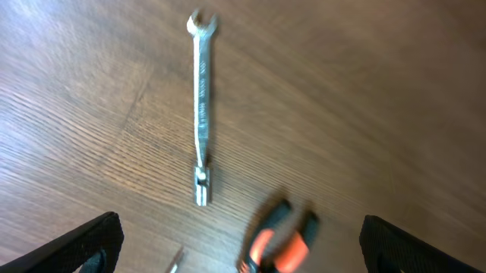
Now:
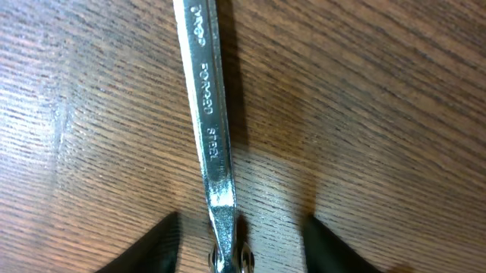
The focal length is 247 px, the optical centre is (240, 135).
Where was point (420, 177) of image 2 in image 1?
[283, 136]
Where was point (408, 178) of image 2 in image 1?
[279, 137]
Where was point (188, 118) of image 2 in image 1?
[191, 101]
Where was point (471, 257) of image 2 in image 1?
[311, 182]
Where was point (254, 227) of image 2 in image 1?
[213, 157]
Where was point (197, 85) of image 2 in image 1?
[198, 86]
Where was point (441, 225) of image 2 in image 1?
[295, 162]
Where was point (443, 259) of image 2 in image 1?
[300, 183]
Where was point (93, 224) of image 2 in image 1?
[134, 151]
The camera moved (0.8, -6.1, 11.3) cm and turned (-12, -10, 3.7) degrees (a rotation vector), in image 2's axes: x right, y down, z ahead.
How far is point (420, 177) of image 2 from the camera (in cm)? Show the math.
Match in image 1: (283, 136)
Lens distortion: small
Without the rotation = (283, 136) rotated by (12, 10, -3.7) degrees = (329, 78)
Parallax in y = 78 - 177 = -99 px
Pixels from centre = 78 - 135 = -57 px
Depth = (focal length * move down - pixels from centre * move ahead) / parallax = (247 * (-6.1) - (-57) * 11.3) / (-99) = (-1506.7 - (-644.1)) / (-99) = -862.6 / (-99) = 8.7 cm
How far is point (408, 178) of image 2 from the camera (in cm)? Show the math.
Match in image 1: (279, 137)
Lens distortion: small
Without the rotation = (279, 137) rotated by (12, 10, -3.7) degrees = (325, 79)
Parallax in y = 79 - 178 = -99 px
Pixels from centre = 79 - 135 = -56 px
Depth = (focal length * move down - pixels from centre * move ahead) / parallax = (247 * (-6.1) - (-56) * 11.3) / (-99) = (-1506.7 - (-632.8)) / (-99) = -873.9 / (-99) = 8.8 cm
